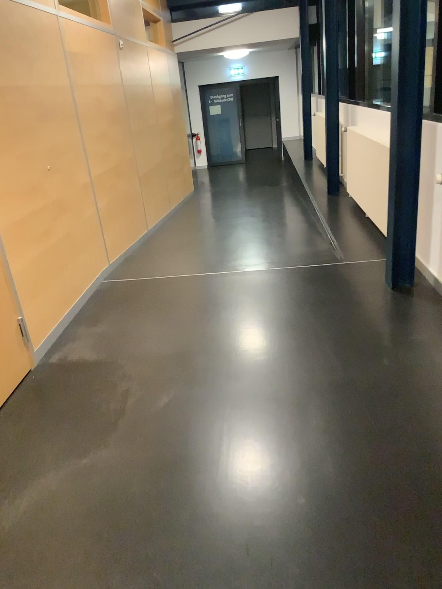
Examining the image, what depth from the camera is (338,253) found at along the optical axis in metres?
4.25

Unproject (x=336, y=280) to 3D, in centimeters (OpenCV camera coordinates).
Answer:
(87, -5, 365)

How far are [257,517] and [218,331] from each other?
1.47 metres

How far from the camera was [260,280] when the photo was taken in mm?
3805

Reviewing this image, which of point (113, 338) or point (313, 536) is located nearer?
point (313, 536)

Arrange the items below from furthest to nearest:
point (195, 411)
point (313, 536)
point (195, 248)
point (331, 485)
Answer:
point (195, 248) > point (195, 411) > point (331, 485) > point (313, 536)

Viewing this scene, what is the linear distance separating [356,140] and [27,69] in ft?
10.5

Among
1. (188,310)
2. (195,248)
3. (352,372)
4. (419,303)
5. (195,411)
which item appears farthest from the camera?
(195,248)

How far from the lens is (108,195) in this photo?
4.53 meters

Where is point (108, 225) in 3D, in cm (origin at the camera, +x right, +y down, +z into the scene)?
(-102, -57, 445)

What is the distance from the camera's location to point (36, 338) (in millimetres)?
2967

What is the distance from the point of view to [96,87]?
14.7 feet

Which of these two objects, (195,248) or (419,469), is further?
(195,248)

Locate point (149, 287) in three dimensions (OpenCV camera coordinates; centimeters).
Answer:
(-56, 0, 393)

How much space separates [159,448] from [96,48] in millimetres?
3915

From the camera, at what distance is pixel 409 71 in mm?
2914

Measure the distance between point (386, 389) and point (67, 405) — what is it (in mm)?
1590

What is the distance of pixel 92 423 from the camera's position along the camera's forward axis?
233 centimetres

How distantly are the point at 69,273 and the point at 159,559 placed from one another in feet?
7.63

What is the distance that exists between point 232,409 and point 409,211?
1854 mm

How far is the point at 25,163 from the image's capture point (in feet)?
9.69

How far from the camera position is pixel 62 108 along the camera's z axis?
3.60m

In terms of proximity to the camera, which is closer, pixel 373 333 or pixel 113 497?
pixel 113 497
